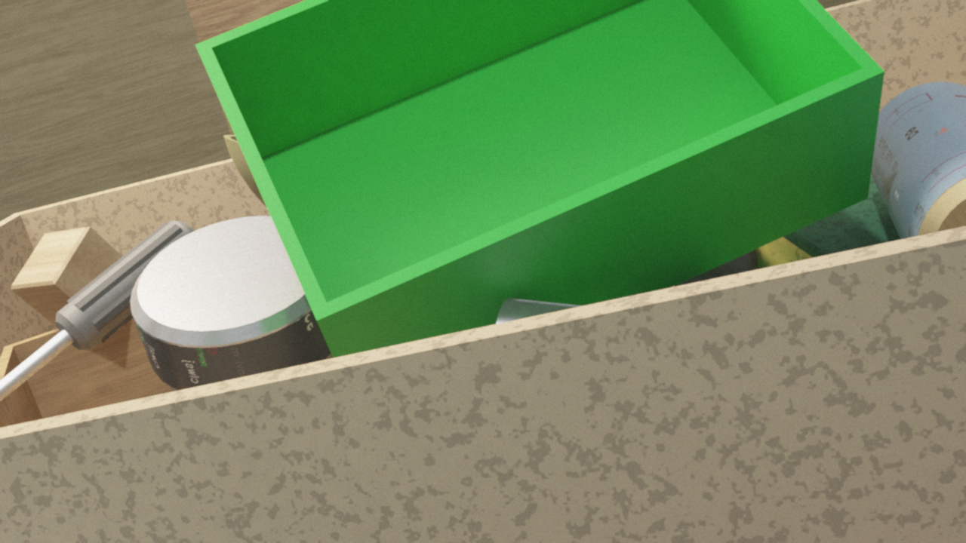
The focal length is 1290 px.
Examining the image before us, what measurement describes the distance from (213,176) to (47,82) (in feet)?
9.608

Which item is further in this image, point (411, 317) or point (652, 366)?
point (411, 317)

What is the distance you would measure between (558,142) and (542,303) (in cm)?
10.7

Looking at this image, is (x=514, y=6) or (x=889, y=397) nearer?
(x=889, y=397)

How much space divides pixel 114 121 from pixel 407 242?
322.6cm

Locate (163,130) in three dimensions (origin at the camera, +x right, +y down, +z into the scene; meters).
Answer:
(-0.880, -0.388, 3.564)

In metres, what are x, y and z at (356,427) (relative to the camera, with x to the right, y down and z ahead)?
(-0.035, 0.043, 0.358)

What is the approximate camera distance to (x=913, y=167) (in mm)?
436

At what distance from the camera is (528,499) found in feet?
1.173

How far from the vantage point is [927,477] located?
1.106ft

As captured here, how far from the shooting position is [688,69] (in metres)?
0.516

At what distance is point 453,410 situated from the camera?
352 mm

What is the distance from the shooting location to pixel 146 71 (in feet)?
11.542

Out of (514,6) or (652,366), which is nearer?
(652,366)

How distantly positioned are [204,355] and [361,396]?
0.154 m

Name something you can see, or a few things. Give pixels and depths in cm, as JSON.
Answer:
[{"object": "can", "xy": [225, 307], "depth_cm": 50.0}, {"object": "bin", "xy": [528, 130], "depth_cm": 50.9}]

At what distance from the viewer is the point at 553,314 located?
0.346 meters

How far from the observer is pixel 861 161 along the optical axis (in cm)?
44.9
